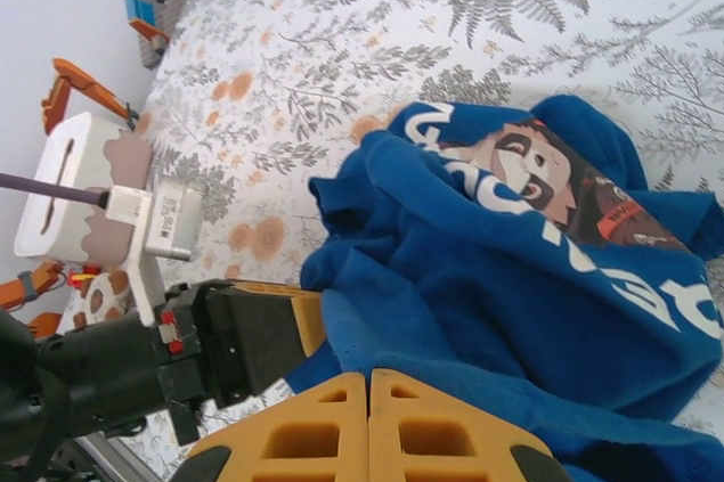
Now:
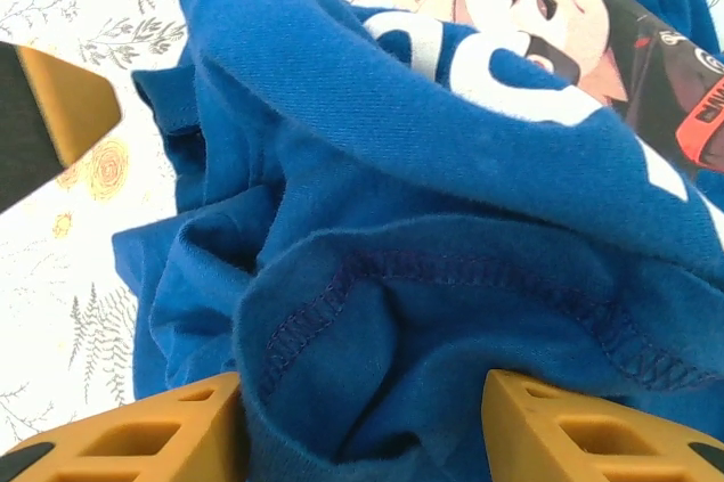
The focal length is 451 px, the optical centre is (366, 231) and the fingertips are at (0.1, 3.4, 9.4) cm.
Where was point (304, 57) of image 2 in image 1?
[418, 187]
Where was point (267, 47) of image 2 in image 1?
[403, 182]
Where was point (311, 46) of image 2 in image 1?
[421, 183]
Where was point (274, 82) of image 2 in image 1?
[405, 196]
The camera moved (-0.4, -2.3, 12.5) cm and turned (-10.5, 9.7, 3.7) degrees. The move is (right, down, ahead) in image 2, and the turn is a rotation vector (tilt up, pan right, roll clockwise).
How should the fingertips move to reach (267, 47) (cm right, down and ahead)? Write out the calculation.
Same point in image 1: (403, 182)
Lens distortion: too large to triangulate
Depth by eye ~ 7.8 cm
Right of the camera = (x - centre x) * depth / focal length = (267 - 366) * 7.8 / 451 = -1.7 cm
Down from the camera = (y - centre y) * depth / focal length = (47 - 231) * 7.8 / 451 = -3.2 cm
From the fingertips = (right, down, depth) - fingertips = (-1.7, -3.2, 7.8) - (0.1, 3.4, 9.4) = (-1.8, -6.6, -1.6) cm
Is that point where the fingertips would close? no
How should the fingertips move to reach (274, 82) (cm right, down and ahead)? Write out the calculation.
Same point in image 1: (405, 196)
Lens distortion: small
Corrected for the turn = (405, 196) rotated by (10.5, -9.7, -3.7) degrees = (323, 110)
Shift in x = 323 - 274 = 49 px
Pixels from centre = 323 - 366 = -43 px
Depth = (focal length * move right - pixels from centre * move ahead) / shift = (451 * (-0.4) - (-43) * 12.5) / 49 = (-180.4 - (-537.5)) / 49 = 357.1 / 49 = 7.3 cm
Right of the camera = (x - centre x) * depth / focal length = (274 - 366) * 7.3 / 451 = -1.5 cm
Down from the camera = (y - centre y) * depth / focal length = (82 - 231) * 7.3 / 451 = -2.4 cm
From the fingertips = (right, down, depth) - fingertips = (-1.5, -2.4, 7.3) - (0.1, 3.4, 9.4) = (-1.6, -5.8, -2.1) cm
Is that point where the fingertips would close? no
